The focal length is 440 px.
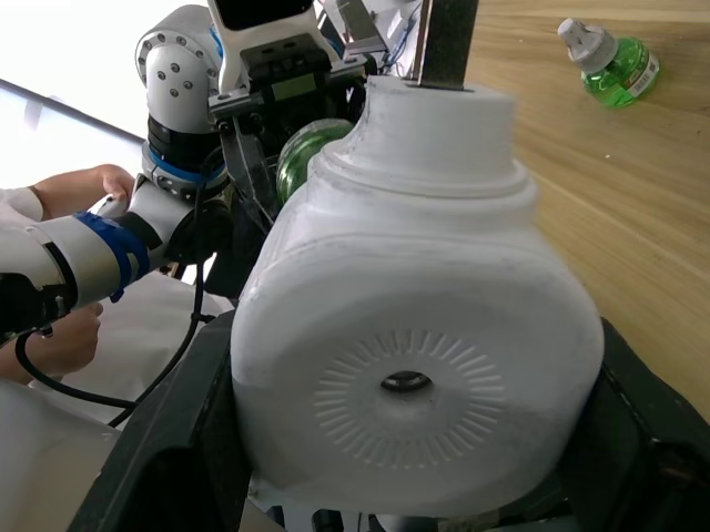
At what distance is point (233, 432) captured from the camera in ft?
0.227

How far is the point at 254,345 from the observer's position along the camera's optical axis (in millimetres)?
62

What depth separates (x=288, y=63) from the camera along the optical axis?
0.190 m

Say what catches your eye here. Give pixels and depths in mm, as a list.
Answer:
- white cap (608, 55): 322 mm

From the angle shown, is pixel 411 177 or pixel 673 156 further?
pixel 673 156

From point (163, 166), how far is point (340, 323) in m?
0.304

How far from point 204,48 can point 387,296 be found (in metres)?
0.266

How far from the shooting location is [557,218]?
0.363 m

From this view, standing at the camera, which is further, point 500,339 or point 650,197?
point 650,197

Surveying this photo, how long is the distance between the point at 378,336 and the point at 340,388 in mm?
11

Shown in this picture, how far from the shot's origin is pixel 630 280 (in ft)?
0.948

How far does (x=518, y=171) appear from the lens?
0.065 meters

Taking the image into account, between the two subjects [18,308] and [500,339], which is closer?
[500,339]

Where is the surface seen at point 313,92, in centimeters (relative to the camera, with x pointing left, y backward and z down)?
(1.9, -19.6, -7.9)

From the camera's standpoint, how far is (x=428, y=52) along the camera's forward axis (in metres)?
0.063

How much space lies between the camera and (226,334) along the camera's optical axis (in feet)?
0.255

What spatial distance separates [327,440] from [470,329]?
3.1 centimetres

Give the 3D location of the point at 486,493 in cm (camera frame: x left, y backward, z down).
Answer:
(-2.3, -7.7, 4.1)
